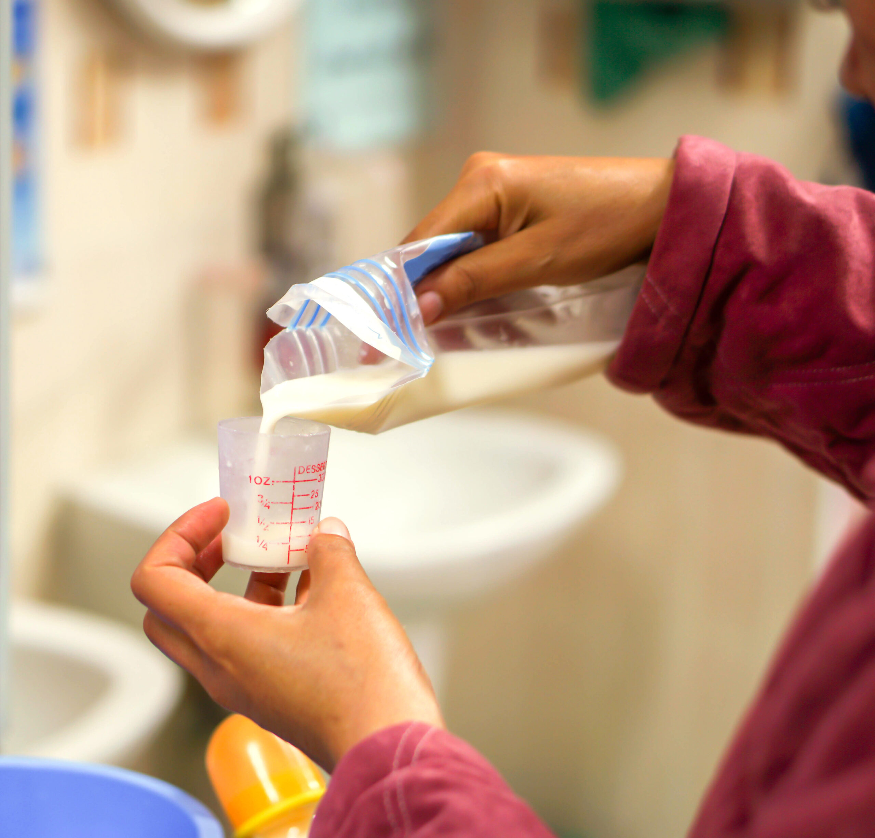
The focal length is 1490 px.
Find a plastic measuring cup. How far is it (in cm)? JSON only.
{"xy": [271, 490], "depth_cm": 43.0}
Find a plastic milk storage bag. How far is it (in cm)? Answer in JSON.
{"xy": [442, 361], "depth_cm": 47.9}
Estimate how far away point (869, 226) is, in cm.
46.2
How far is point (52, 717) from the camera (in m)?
0.69
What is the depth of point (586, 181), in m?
0.47
